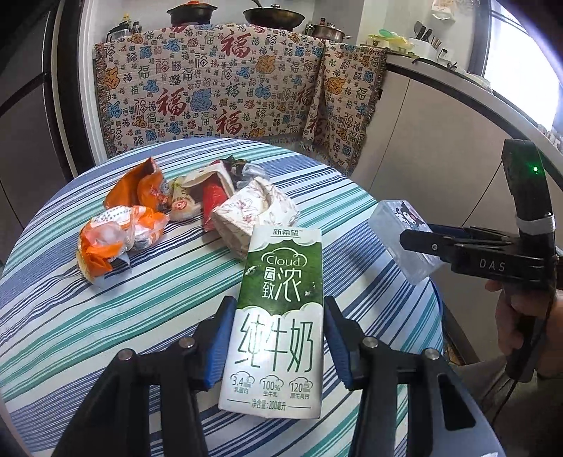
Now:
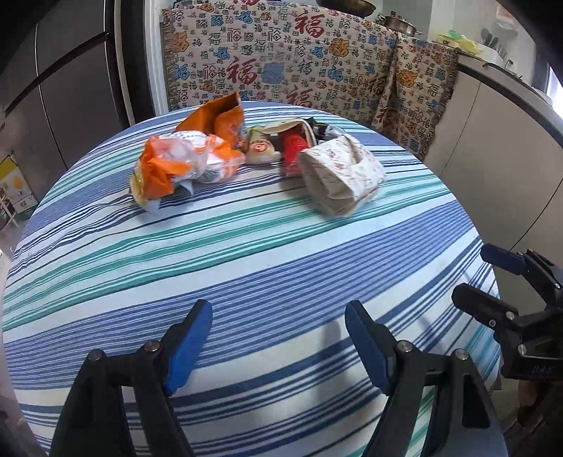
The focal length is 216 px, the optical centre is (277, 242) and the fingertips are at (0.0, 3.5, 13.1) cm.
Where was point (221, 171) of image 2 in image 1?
[148, 238]
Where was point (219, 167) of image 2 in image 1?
[146, 235]
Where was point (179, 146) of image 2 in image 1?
[108, 229]
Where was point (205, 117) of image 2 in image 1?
[129, 186]
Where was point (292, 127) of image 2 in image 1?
[208, 177]
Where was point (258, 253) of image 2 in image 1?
[190, 309]
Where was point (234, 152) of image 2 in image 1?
[158, 215]
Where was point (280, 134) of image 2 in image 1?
[199, 185]
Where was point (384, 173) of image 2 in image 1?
[298, 208]
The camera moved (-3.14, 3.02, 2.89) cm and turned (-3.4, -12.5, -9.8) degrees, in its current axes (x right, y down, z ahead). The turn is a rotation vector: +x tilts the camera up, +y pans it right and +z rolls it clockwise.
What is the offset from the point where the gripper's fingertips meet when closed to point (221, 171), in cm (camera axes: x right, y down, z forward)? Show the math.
Same point in image 1: (148, 238)
Lens distortion: noticeable, but triangulation still works here
With the camera's turn undone = (148, 238) rotated by (3.4, 12.5, 9.8) degrees = (208, 210)
Shift in y = 210 - 171 = 39 px
Pixels from centre = 210 - 242 = -32 px
Depth = (focal length * move down - pixels from centre * move ahead) / shift = (216 * 3.02 - (-32) * 2.89) / 39 = (652.32 - (-92.48)) / 39 = 744.8 / 39 = 19.1 cm
Right of the camera ~ -5.3 cm
Down from the camera ~ -6.7 cm
From the fingertips = (right, down, depth) - fingertips = (-5.3, -6.7, 19.1) - (0.0, 3.5, 13.1) = (-5.3, -10.2, 6.0) cm
Would closing now pinch that exact spot? no
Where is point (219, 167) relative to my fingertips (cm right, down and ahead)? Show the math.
Same point in image 1: (146, 235)
Lens distortion: noticeable, but triangulation still works here
With the camera's turn undone = (146, 235) rotated by (3.4, 12.5, 9.8) degrees = (207, 207)
Shift in y = 207 - 167 = 40 px
Pixels from centre = 207 - 242 = -35 px
Depth = (focal length * move down - pixels from centre * move ahead) / shift = (216 * 3.02 - (-35) * 2.89) / 40 = (652.32 - (-101.15)) / 40 = 753.47 / 40 = 18.8 cm
Right of the camera ~ -5.4 cm
Down from the camera ~ -7.0 cm
From the fingertips = (right, down, depth) - fingertips = (-5.4, -7.0, 18.8) - (0.0, 3.5, 13.1) = (-5.4, -10.5, 5.7) cm
Would closing now pinch that exact spot? no
